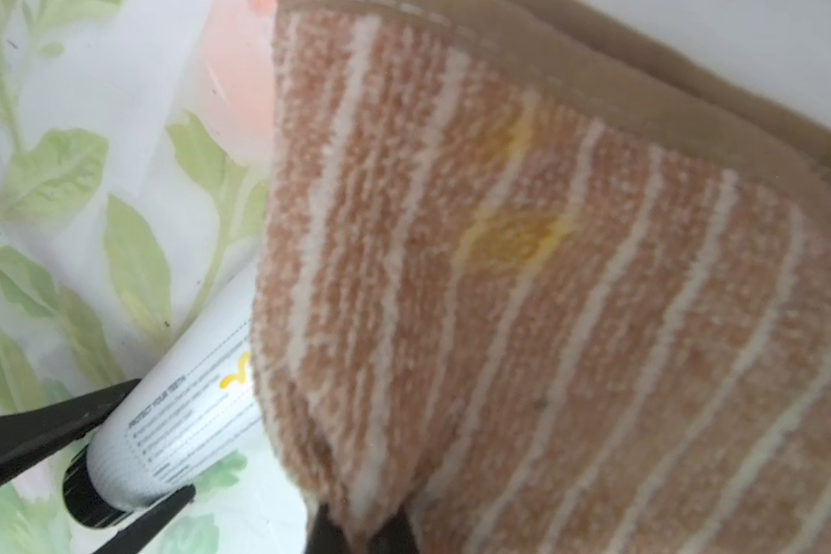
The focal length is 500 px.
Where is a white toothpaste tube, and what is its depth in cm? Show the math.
Position in the image: (189, 412)
Endpoints: (147, 374), (231, 448)
Size in pixels = sqrt((231 - 147)**2 + (448 - 374)**2) = 112 px
Real size ~ 3.6 cm
Depth = focal length * real size / size in pixels = 500 * 3.6 / 112 = 16.1 cm
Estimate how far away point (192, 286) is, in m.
0.172
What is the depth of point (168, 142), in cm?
16.3
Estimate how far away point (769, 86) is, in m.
0.110
